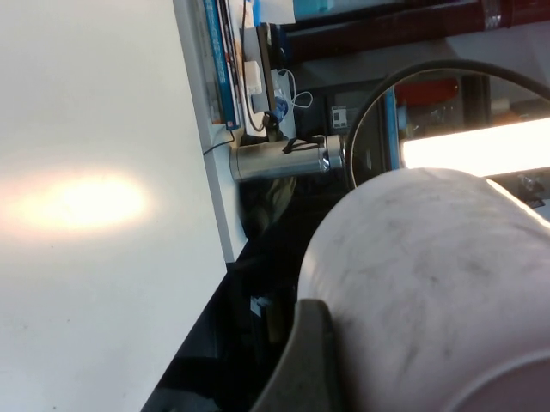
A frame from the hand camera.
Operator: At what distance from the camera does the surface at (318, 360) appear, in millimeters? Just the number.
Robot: 87
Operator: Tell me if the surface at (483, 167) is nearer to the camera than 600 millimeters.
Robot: Nope.
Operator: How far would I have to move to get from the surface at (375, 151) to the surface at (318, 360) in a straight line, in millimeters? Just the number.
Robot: 1929
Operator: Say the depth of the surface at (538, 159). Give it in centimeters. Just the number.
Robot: 115.7
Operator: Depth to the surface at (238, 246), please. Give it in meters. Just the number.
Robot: 0.932
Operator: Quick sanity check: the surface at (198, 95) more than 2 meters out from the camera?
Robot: Nope.
